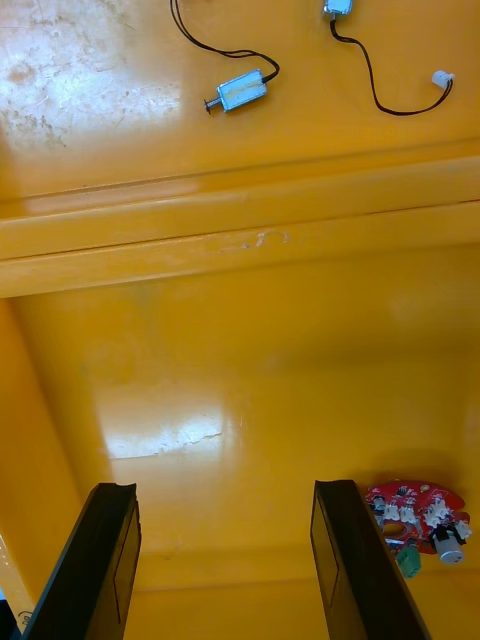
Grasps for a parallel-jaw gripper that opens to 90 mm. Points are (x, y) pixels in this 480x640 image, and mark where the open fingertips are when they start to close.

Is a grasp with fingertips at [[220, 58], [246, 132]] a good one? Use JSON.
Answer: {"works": true}

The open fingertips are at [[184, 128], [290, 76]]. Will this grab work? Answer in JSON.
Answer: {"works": true}

